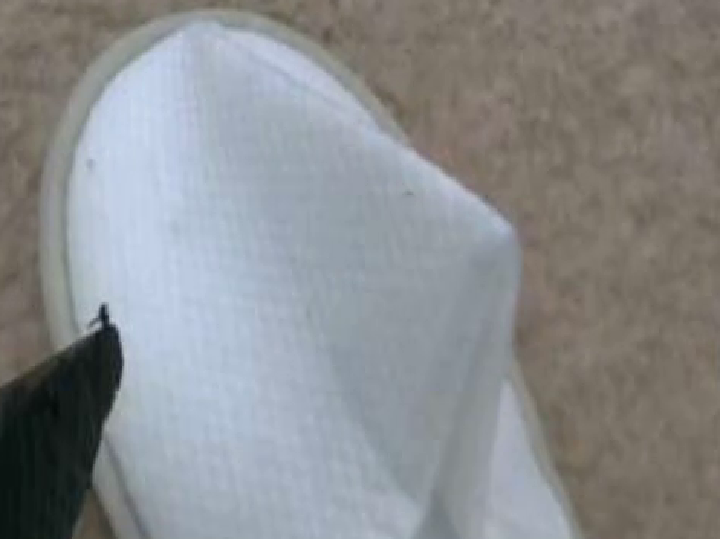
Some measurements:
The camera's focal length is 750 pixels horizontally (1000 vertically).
Of the two, the spot at pixel (615, 509) and the spot at pixel (361, 84), the one nearest the camera is the spot at pixel (615, 509).
The spot at pixel (691, 77) is at a depth of twenty-seven centimetres.
In this photo, of the spot at pixel (633, 287) and the spot at pixel (231, 138), the more distant one is the spot at pixel (633, 287).
From the lens, the spot at pixel (317, 406) is about seventeen centimetres away.
The spot at pixel (378, 182) sits seventeen centimetres from the camera.
The direct distance between the spot at pixel (317, 406) and the spot at pixel (378, 182) works out to four centimetres.
